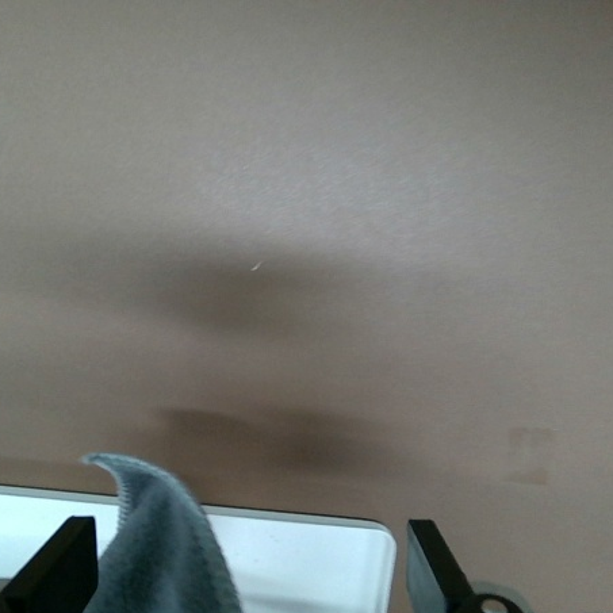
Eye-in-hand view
**Calculate the end-effector-frame translation, excluding approach, that aligns the gripper with the cloth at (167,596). Give it in metres. Digits only. Count right and up as positive.**
[-0.026, -0.018]

**Would the tool's pointing direction hit within 0.04 m of the white tray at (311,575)? Return a boolean.**
false

**Approach-axis distance from fingertips to the white tray, please. Give it in metres. Digits only.**
0.094

